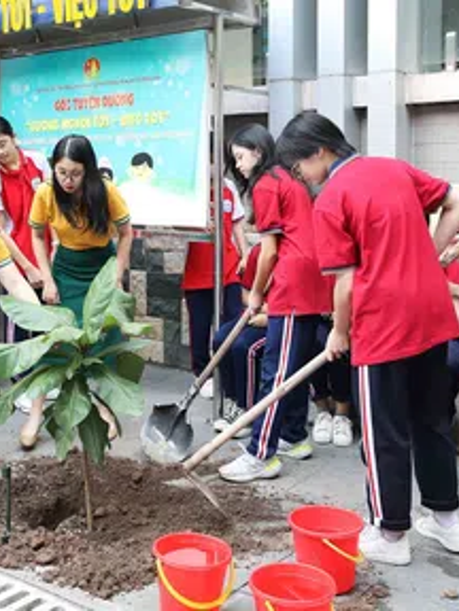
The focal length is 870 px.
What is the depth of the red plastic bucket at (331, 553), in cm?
307.2
